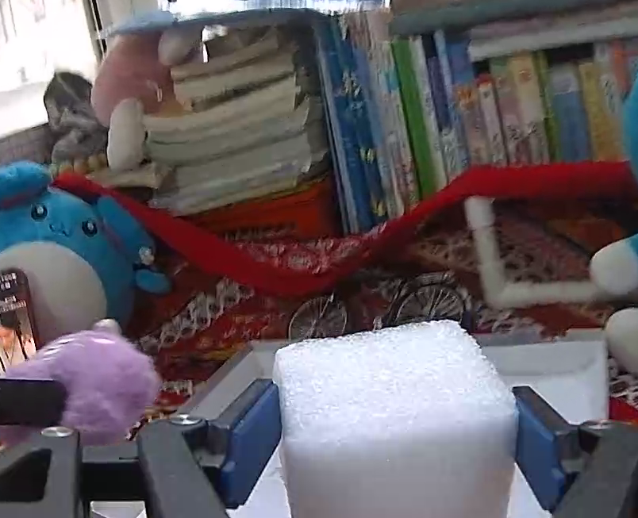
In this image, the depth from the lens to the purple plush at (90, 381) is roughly 9 in.
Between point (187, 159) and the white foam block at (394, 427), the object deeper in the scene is point (187, 159).
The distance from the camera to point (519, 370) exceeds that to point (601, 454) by 13 in.
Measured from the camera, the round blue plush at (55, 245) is 22 in away.
